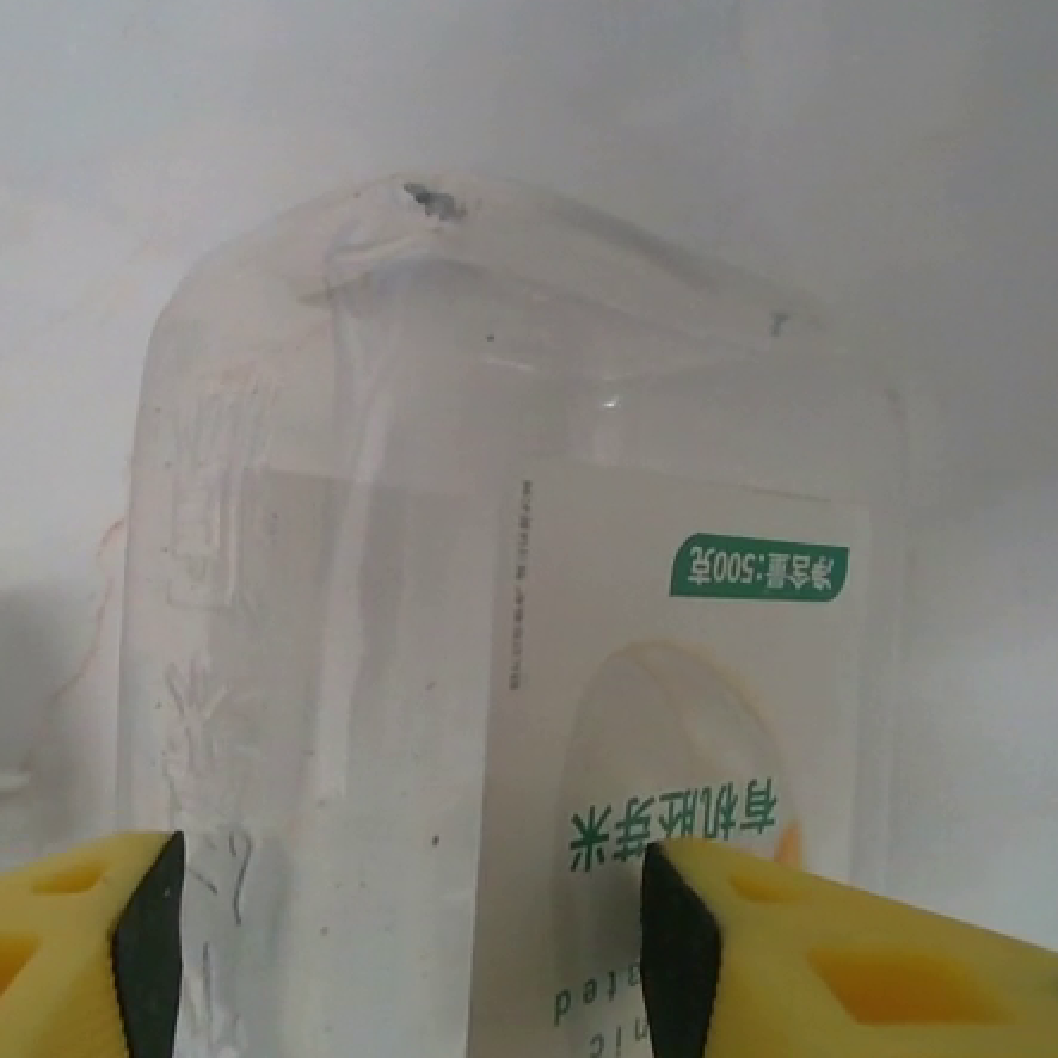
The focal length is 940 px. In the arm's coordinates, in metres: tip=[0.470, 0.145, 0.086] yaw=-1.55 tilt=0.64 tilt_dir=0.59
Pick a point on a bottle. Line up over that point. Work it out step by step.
Bottle: at (397, 366)
Spot straight below the gripper: (572, 767)
Error right in the picture ≈ -0.032 m
Error up in the picture ≈ 0.071 m
Picture right, in the arm's axes = (cos(yaw), sin(yaw)) = (cos(-1.55), sin(-1.55)) = (0.021, -1.000)
Picture up, in the arm's axes = (-sin(yaw), cos(yaw)) = (1.000, 0.021)
Move = error right × picture right + error up × picture up = -0.032 × (0.021, -1.000) + 0.071 × (1.000, 0.021) = (0.070, 0.033) m
New position = tip + move = (0.470, 0.145) + (0.070, 0.033) = (0.540, 0.178) m
Distance to move = √(0.070² + 0.033²) = 0.077 m
Lined up to begin with (within 0.02 m)? 0.077 ≥ 0.02, so no
